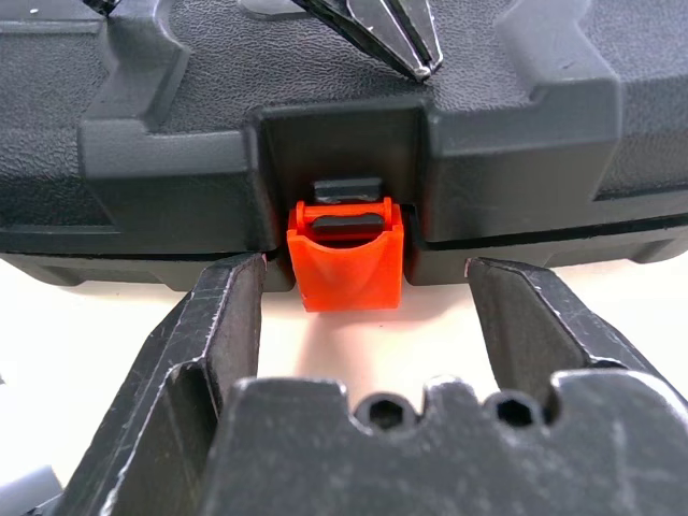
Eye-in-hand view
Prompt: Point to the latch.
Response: <348, 259>

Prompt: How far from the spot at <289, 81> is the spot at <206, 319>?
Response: 2.3 in.

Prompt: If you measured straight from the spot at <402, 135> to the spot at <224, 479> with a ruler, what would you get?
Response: 2.9 in.

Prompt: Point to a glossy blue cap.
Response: No glossy blue cap visible.

